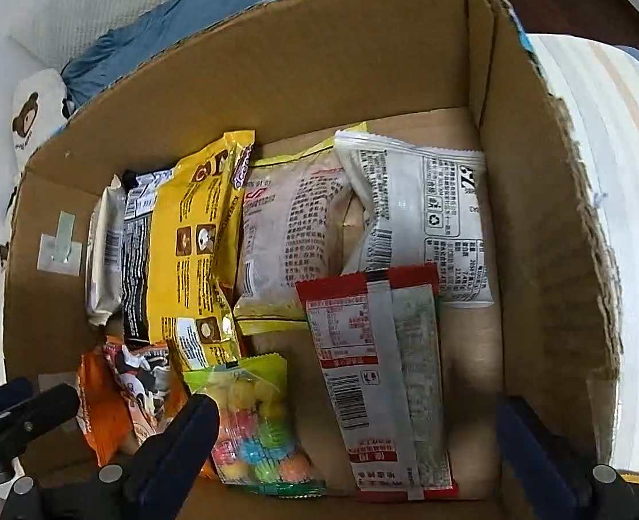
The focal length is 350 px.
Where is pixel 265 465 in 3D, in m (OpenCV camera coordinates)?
(-0.033, 0.114, 0.175)

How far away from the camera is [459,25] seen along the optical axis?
12.2 centimetres

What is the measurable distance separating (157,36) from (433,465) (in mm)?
1243

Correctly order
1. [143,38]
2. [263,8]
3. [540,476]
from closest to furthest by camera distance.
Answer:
[540,476] → [263,8] → [143,38]

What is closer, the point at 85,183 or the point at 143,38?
the point at 85,183

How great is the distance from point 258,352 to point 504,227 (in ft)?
0.49

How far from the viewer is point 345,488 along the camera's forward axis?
17.3 cm

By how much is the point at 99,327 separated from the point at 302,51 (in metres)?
0.26

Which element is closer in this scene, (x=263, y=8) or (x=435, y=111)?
(x=263, y=8)

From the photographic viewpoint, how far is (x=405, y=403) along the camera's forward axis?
14.4 centimetres

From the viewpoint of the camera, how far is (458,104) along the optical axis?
0.18m

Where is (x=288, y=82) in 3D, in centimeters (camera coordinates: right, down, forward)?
(-1.8, -9.3, 17.0)

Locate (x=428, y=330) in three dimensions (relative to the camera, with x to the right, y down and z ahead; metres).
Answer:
(0.043, 0.028, 0.136)

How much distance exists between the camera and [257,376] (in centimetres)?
18.6

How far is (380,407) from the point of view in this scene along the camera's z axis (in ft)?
0.49

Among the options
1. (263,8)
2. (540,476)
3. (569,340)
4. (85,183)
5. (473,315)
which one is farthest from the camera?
(85,183)

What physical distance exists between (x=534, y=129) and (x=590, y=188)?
0.03 meters

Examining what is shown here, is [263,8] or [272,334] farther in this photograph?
[272,334]

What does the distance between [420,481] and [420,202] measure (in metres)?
0.14

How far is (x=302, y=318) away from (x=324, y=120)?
0.12 m

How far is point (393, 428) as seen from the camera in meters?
0.15

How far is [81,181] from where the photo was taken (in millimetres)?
241

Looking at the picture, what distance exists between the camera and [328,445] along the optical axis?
18.0 cm
